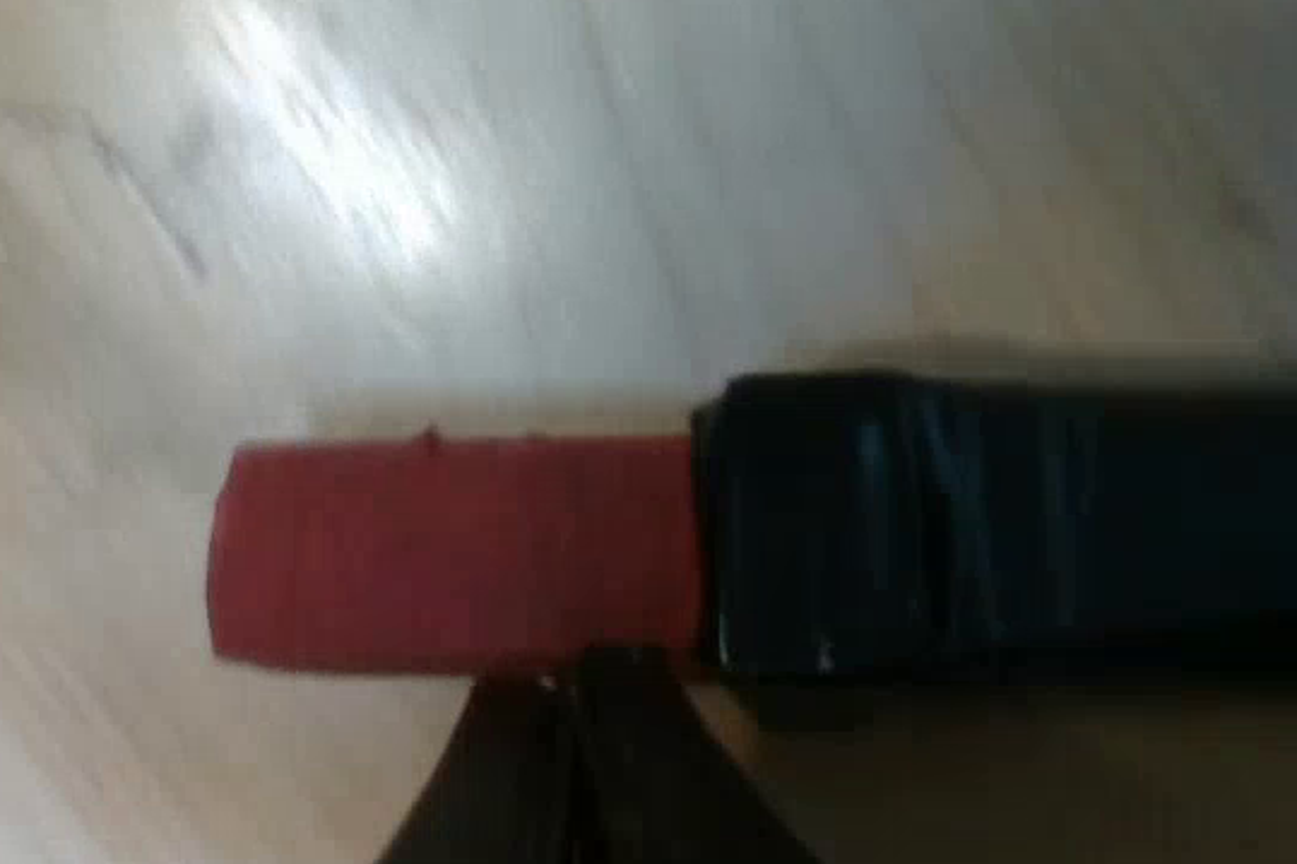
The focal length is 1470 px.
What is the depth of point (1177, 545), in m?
0.107
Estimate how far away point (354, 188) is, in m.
0.147
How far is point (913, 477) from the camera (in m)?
0.108
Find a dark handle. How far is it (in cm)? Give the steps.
Position in the image: (908, 525)
Edge pixels: (996, 386), (996, 675)
Span in the image = 675 − 386 = 289 px
Actual span ≈ 2.1 cm
Distance from the camera = focal length × actual span ÷ span in the image = 1470 × 2.1 ÷ 289 = 10.7 cm
